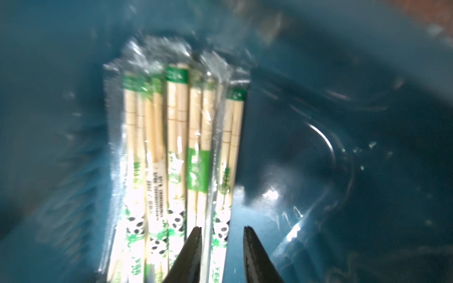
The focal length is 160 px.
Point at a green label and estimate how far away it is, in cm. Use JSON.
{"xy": [199, 157], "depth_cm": 9.0}
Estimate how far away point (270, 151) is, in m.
0.09
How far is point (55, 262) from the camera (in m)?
0.10
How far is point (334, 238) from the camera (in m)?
0.09
